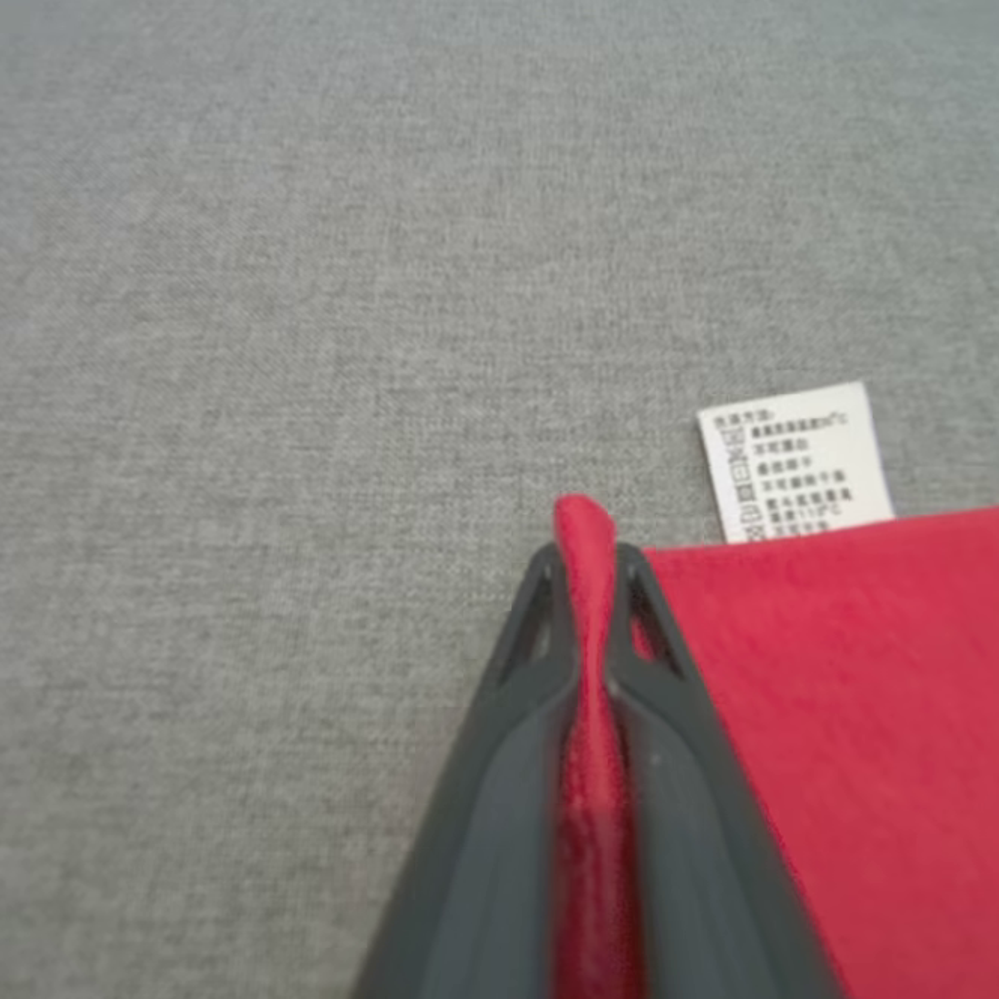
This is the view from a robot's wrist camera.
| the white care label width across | 27 mm |
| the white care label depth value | 114 mm |
